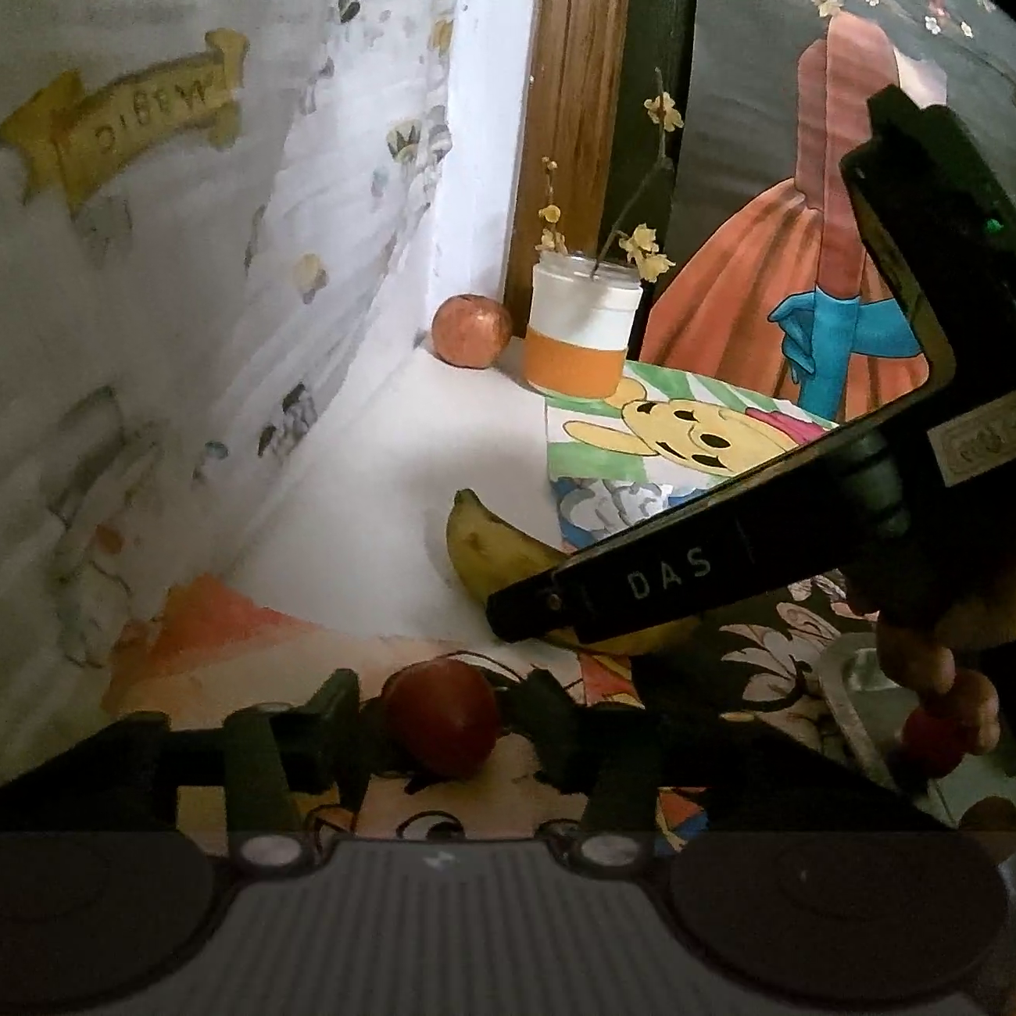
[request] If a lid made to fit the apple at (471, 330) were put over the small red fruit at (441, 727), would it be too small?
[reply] no
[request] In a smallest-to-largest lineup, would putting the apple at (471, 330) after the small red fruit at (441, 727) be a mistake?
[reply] no
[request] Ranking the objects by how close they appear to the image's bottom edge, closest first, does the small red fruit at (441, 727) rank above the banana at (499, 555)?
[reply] yes
